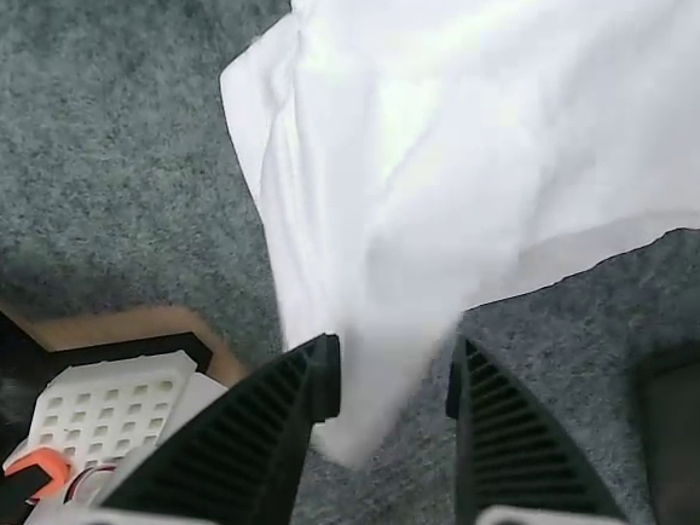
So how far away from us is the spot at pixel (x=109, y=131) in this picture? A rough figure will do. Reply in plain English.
The depth of the spot at pixel (x=109, y=131) is 20 cm.

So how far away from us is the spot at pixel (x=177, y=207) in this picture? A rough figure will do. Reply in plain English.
The depth of the spot at pixel (x=177, y=207) is 21 cm.

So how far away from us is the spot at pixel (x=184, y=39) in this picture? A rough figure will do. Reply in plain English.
The depth of the spot at pixel (x=184, y=39) is 19 cm.

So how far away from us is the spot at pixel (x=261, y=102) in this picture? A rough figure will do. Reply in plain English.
The depth of the spot at pixel (x=261, y=102) is 19 cm.

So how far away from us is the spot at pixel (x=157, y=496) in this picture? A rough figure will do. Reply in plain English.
The depth of the spot at pixel (x=157, y=496) is 8 cm.

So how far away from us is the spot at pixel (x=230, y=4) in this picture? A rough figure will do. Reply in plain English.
The depth of the spot at pixel (x=230, y=4) is 18 cm.

